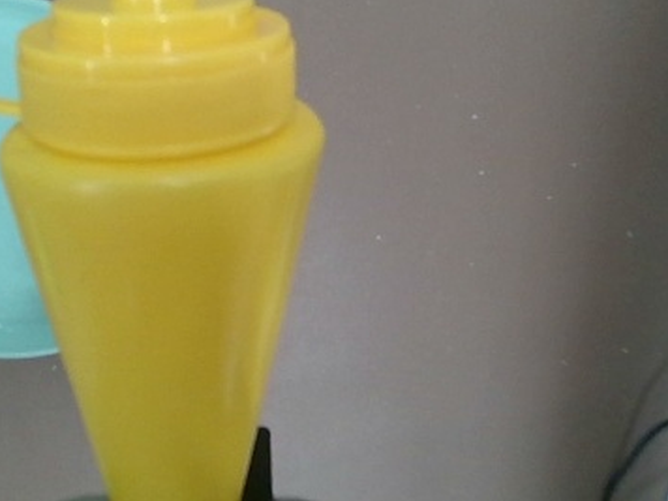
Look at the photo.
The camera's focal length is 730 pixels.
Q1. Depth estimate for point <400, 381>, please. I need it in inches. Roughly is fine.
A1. 20 inches

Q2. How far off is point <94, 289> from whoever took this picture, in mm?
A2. 73 millimeters

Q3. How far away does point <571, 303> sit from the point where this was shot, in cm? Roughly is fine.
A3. 51 centimeters

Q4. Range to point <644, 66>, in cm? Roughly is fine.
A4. 44 centimeters

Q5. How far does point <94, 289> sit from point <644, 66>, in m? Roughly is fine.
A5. 0.43 meters

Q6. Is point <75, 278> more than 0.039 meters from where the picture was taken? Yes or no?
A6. yes

